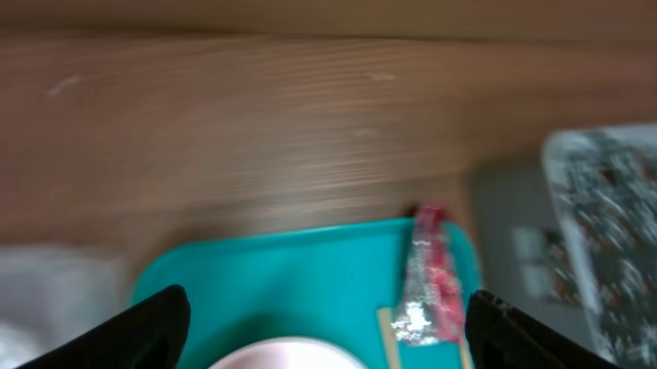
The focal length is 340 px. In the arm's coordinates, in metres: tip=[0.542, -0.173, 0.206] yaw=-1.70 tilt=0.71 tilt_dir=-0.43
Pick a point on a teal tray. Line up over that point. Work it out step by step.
Teal tray: at (300, 282)
Where the gripper would land: (267, 271)
Gap right in the picture ≈ 0.029 m
Gap up in the picture ≈ -0.008 m
Picture right, in the arm's axes = (cos(yaw), sin(yaw)) = (cos(-1.70), sin(-1.70)) = (-0.129, -0.992)
Picture up, in the arm's axes = (-sin(yaw), cos(yaw)) = (0.992, -0.129)
Move = gap right * picture right + gap up * picture up = 0.029 * (-0.129, -0.992) + (-0.008) * (0.992, -0.129) = (-0.012, -0.028) m
New position = tip + move = (0.542, -0.173) + (-0.012, -0.028) = (0.530, -0.201) m
Distance to move = sqrt((-0.012)^2 + (-0.028)^2) = 0.030 m
Lined up before moving (within 0.02 m)? 0.030 >= 0.02, so no
